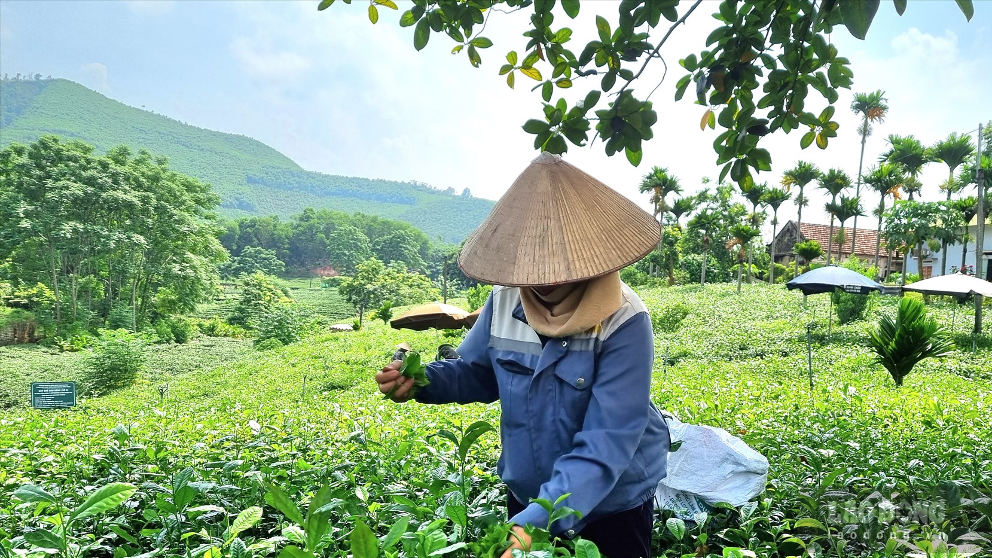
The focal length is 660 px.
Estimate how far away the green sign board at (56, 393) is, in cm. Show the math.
Edges: (31, 395), (76, 394)
Physical size ≈ 29.2 cm
Size in the image = √((76 − 31)² + (395 − 394)²) = 45 px
Depth = focal length × physical size / size in the image = 660 × 29.2 / 45 = 428.3 cm
